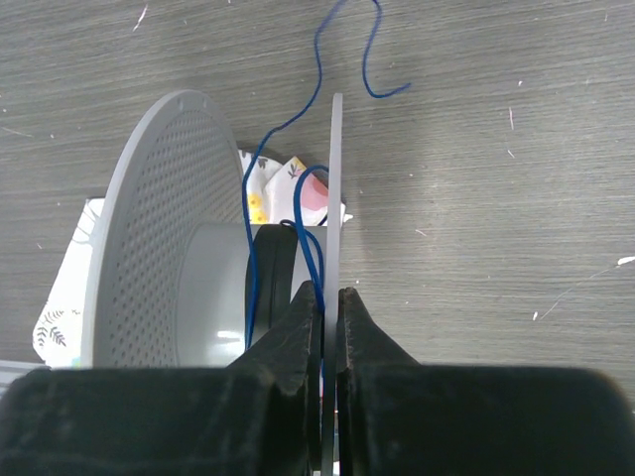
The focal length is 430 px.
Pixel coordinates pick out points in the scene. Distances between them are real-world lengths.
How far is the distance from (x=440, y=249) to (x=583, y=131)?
0.140 m

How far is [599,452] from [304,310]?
89 millimetres

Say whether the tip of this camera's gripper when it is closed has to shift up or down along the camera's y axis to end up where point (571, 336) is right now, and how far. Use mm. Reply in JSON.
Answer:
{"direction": "down", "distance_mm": 66}

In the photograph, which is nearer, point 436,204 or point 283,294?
point 283,294

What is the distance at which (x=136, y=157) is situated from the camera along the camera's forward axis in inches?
5.30

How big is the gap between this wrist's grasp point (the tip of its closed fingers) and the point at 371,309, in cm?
26.8

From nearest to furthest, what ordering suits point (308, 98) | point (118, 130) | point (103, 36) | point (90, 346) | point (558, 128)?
1. point (90, 346)
2. point (558, 128)
3. point (308, 98)
4. point (103, 36)
5. point (118, 130)

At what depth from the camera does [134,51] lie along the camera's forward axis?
15.00 inches

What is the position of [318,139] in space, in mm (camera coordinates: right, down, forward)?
(2, -83, 361)

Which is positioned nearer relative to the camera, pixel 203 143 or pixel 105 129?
pixel 203 143

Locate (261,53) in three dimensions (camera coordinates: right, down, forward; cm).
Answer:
(-4.5, -14.9, 35.0)

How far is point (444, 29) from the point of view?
30.4 cm

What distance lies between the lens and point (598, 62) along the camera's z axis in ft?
0.930

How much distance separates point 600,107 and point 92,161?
1.473 ft

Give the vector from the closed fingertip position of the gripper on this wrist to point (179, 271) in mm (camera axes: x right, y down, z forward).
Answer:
(-58, -7, 19)

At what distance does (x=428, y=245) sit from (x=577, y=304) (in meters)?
0.135

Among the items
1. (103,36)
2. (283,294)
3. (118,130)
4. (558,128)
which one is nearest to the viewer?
(283,294)

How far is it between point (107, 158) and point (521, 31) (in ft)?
1.250

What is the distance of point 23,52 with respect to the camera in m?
0.413

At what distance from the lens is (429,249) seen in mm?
369

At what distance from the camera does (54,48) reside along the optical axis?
0.403 m

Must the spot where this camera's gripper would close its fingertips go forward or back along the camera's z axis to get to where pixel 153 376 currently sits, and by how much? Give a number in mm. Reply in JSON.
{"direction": "back", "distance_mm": 115}

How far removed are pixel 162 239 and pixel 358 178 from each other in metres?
0.236

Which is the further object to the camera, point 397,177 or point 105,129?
point 105,129

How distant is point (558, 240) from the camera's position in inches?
13.17

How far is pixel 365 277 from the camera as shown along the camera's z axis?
39.8 cm

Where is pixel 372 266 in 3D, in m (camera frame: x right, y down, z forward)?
(0.051, 0.026, 0.391)
